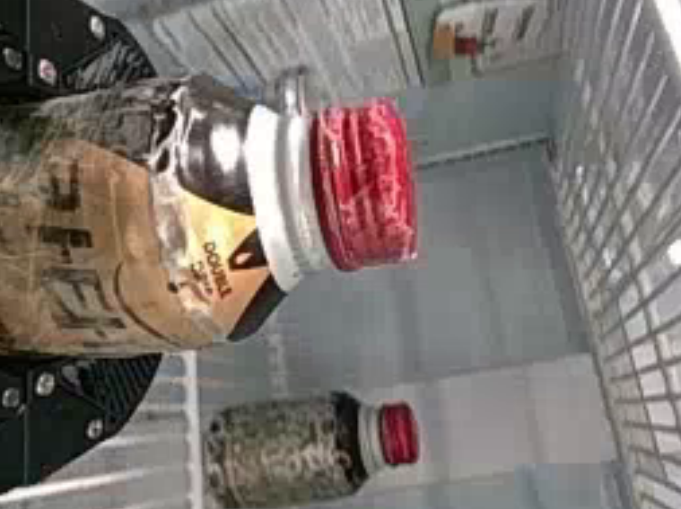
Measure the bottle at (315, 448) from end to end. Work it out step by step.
Actual span ≈ 13.0 cm
Opposite edges: (205, 463), (416, 435)
Span in the image = √((416 - 205)² + (463 - 435)²) = 213 px
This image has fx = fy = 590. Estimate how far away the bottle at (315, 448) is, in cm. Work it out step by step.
Depth = focal length × actual span / span in the image = 590 × 13.0 / 213 = 36.0 cm
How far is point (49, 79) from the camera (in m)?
0.130
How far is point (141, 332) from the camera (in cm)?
12.5
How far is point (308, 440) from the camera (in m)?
0.348
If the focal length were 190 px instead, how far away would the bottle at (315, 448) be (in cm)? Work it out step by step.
Depth = focal length × actual span / span in the image = 190 × 13.0 / 213 = 11.6 cm
